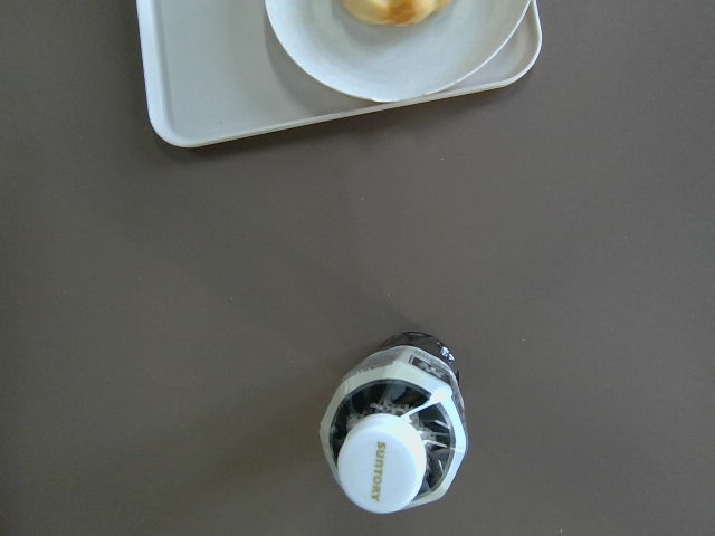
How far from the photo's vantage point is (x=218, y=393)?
0.41 meters

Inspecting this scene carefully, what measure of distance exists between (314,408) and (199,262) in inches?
5.81

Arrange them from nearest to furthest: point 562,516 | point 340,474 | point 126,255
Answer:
point 340,474 < point 562,516 < point 126,255

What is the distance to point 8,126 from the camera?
45.1cm

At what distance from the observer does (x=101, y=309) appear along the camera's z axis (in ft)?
1.41

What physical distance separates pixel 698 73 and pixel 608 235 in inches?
5.11

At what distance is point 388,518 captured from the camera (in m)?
0.38

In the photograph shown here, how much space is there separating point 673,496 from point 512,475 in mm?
107

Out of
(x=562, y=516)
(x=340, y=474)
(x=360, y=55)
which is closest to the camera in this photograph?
(x=340, y=474)

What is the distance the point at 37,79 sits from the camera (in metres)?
0.45

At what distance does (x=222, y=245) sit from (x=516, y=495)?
0.950 feet

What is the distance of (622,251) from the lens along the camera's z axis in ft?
1.20

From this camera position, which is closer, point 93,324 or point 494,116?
point 494,116

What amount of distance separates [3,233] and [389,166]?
0.34 meters

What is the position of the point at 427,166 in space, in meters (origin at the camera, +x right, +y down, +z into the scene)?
(0.052, -0.075, 0.390)

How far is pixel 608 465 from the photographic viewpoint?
0.36 m

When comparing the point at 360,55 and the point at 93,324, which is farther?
the point at 93,324

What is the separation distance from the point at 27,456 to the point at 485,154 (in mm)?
448

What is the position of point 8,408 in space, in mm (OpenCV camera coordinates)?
(-299, 121, 438)

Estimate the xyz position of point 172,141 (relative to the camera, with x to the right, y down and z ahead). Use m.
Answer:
(-0.149, -0.100, 0.414)

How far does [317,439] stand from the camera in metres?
0.39

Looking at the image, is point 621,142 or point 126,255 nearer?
point 621,142

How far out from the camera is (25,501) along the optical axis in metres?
0.43
